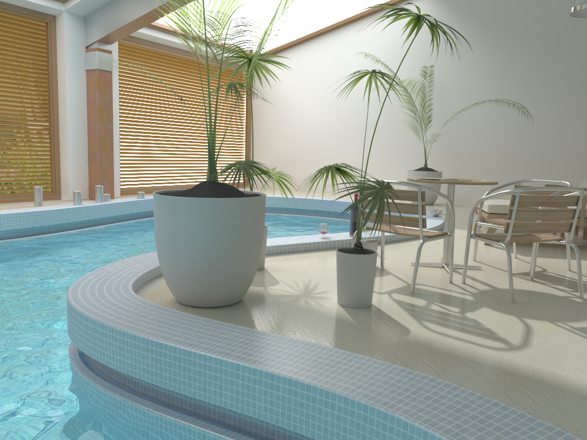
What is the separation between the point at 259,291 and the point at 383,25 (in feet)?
30.0

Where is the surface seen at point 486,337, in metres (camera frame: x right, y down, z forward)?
(0.97, 0.59, 2.56)

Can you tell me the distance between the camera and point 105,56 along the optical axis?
8517 millimetres

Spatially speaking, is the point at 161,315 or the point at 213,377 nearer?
the point at 213,377

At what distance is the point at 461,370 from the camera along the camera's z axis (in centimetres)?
216

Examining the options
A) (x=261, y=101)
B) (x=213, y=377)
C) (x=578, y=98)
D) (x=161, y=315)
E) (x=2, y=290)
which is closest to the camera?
(x=213, y=377)

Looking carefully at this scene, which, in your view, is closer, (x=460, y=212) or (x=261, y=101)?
(x=460, y=212)

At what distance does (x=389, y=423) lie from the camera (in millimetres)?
1628

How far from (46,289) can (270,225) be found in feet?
14.4

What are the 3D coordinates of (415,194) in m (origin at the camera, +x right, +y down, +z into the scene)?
(0.81, -0.17, 3.36)

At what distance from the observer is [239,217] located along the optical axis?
2776 millimetres

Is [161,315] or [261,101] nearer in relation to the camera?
[161,315]

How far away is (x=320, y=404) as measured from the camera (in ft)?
5.89

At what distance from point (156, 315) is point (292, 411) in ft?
3.14

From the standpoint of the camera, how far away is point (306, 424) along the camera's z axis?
6.03 ft

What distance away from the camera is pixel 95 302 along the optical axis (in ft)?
8.80

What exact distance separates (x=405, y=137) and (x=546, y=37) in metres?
3.15

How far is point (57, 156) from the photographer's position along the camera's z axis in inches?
335

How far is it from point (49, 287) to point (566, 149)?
8.85 m

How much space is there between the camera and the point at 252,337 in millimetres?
2250

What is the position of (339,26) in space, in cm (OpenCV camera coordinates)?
(102, -431, 1134)

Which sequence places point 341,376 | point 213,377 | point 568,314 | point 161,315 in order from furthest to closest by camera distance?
1. point 568,314
2. point 161,315
3. point 213,377
4. point 341,376

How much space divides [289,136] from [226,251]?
986 cm
